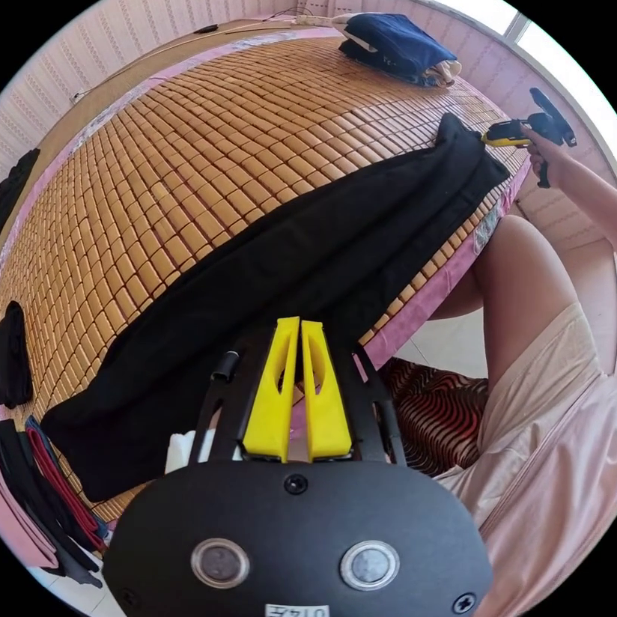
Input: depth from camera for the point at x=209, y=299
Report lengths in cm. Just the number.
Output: 22.6
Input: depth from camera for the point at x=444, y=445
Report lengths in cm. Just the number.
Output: 28.9
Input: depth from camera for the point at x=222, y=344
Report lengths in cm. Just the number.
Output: 22.9
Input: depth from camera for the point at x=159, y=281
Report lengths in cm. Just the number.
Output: 24.9
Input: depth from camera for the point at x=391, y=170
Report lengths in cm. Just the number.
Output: 26.8
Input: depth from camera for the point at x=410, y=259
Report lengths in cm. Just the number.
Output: 26.9
